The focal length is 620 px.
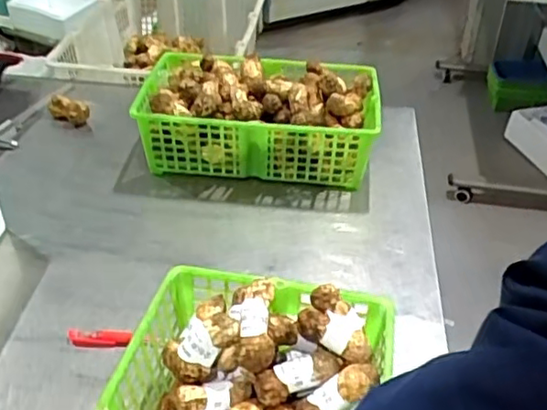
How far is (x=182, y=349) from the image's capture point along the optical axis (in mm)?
534

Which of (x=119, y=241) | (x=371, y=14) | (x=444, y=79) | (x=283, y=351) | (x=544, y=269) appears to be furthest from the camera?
(x=371, y=14)

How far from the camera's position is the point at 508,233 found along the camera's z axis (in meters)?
1.942

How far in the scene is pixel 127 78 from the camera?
41.11 inches

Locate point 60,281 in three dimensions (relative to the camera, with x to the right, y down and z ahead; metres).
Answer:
(-0.239, 0.086, 0.704)

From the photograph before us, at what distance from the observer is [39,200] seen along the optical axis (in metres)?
0.811

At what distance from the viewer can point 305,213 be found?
825 mm

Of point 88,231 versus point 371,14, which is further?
point 371,14

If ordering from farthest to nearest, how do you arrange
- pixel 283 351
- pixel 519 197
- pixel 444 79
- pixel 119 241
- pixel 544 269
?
1. pixel 444 79
2. pixel 519 197
3. pixel 119 241
4. pixel 283 351
5. pixel 544 269

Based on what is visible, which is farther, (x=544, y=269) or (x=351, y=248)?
(x=351, y=248)

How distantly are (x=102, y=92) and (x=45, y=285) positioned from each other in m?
0.469

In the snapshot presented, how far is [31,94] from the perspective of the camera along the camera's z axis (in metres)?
1.085

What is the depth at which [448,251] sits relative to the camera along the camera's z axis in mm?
1873

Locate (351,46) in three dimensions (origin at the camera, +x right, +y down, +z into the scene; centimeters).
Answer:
(34.2, -69.7, 272.3)

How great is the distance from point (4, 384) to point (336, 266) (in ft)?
1.245

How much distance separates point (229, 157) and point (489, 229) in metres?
1.307

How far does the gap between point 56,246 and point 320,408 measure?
395 millimetres

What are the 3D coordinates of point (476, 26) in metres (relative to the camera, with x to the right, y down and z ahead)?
(0.799, -0.700, 2.432)

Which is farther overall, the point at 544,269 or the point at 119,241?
the point at 119,241

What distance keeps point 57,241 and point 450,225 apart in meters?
1.405

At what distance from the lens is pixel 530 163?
2.060 m

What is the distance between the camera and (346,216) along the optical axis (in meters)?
0.820

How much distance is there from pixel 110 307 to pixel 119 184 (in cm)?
21.0
